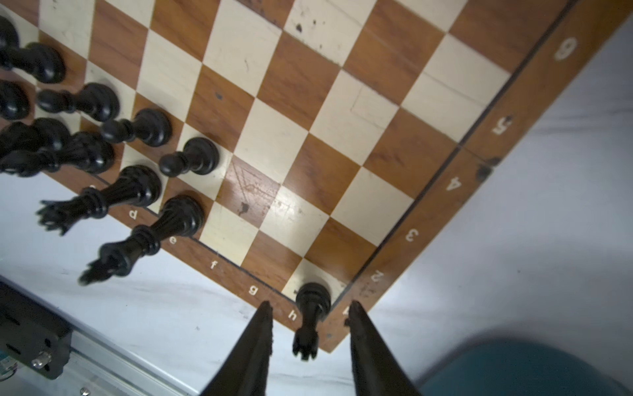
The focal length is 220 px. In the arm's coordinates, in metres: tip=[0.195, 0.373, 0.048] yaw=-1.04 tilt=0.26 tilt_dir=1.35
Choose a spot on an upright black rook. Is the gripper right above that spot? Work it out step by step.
Upright black rook: pixel (310, 318)
Going straight down, the gripper lands at: (311, 289)
Error right in the image ≈ 0.001 m
Error up in the image ≈ -0.006 m
Image right, in the arm's axes = (cos(yaw), sin(yaw)) = (cos(-1.04), sin(-1.04)) = (0.506, -0.862)
Image up, in the arm's axes = (-sin(yaw), cos(yaw)) = (0.862, 0.506)
Move = error right * image right + error up * image up = 0.001 * (0.506, -0.862) + (-0.006) * (0.862, 0.506) = (-0.005, -0.004) m
New position = tip + move = (0.195, 0.373) + (-0.005, -0.004) = (0.190, 0.369) m
Distance to move = sqrt((-0.005)^2 + (-0.004)^2) = 0.006 m
Lined up (within 0.02 m)? 0.006 < 0.02, so yes
